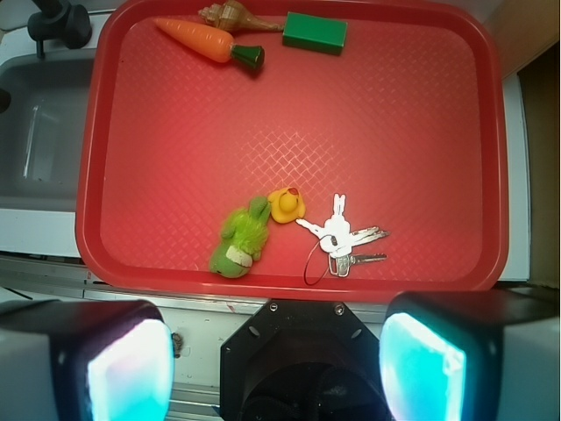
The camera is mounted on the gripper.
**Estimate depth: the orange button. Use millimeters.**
Not found.

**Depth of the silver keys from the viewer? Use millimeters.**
271 mm.

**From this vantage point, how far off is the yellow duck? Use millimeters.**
254 mm.

